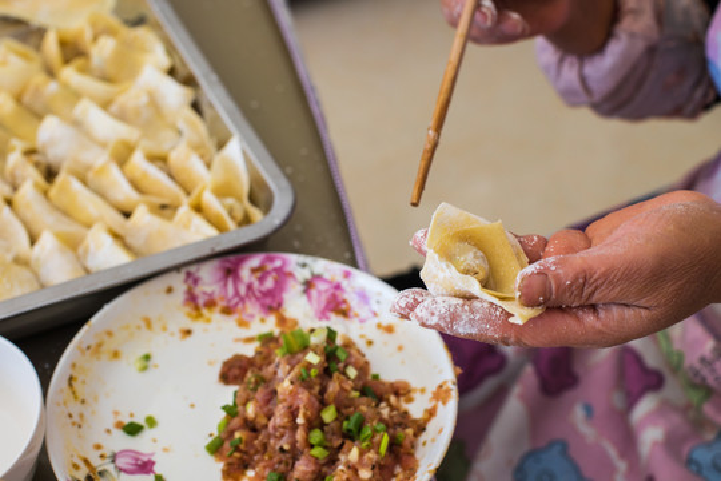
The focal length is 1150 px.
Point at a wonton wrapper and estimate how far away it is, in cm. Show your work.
Location: (465, 247)
Opposite edges: (430, 225), (537, 314)
Apparent size = sqrt((537 - 430)**2 + (314 - 225)**2) = 139 px
Physical size ~ 7.0 cm
Depth = focal length * physical size / apparent size = 1150 * 7.0 / 139 = 57.9 cm
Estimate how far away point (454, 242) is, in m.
0.580
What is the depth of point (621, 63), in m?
0.779
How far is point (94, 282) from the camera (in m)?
0.644
